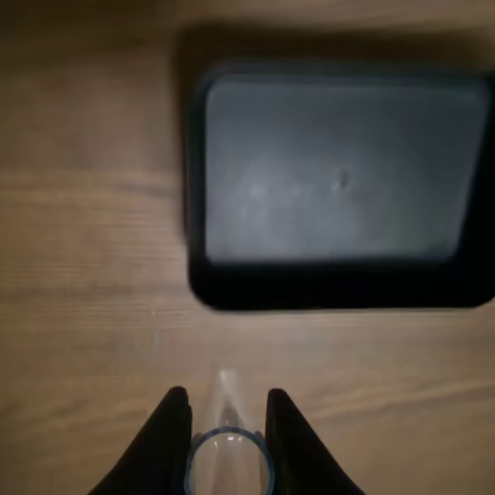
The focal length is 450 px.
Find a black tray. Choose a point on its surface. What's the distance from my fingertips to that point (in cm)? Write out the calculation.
Where the fingertips would meet: at (226, 413), depth ≈ 9.6 cm
Black tray: at (362, 162), depth ≈ 26.5 cm
Forward = object depth − fingertip depth = 26.5 − 9.6 = 16.9 cm
Right of the fingertips ≈ 8.1 cm
Down from the fingertips ≈ -8.7 cm
Total distance = √(forward² + right² + down²) = √(16.9² + 8.1² + (-8.7)²) = 20.7 cm
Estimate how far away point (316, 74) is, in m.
0.245
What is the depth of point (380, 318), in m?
0.307
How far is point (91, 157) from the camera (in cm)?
25.6
